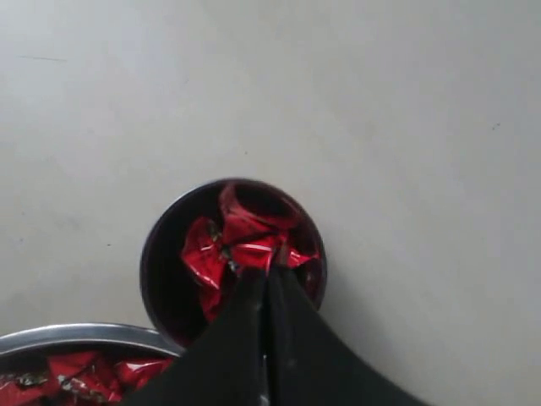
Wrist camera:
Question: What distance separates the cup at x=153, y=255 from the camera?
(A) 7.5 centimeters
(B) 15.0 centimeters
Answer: B

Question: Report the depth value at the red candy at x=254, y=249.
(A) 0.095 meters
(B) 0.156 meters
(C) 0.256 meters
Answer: B

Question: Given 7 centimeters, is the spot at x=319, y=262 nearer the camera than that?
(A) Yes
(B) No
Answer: B

